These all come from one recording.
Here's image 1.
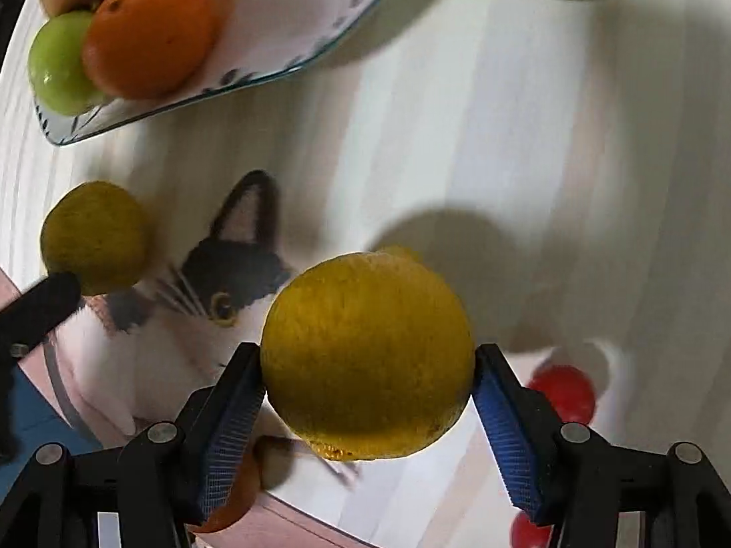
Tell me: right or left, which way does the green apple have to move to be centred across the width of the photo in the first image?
right

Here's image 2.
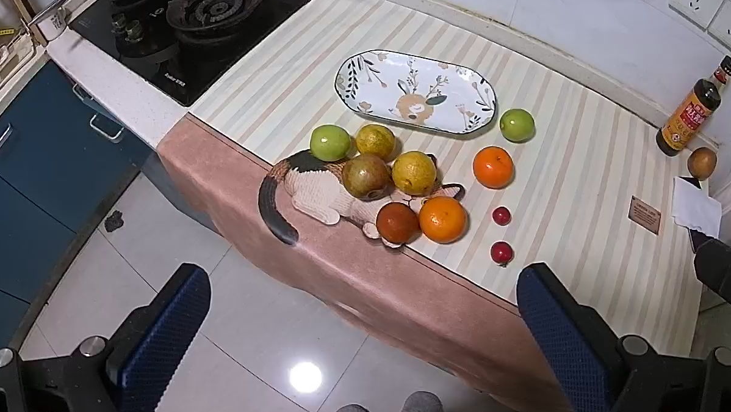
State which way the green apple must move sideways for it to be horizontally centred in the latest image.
left

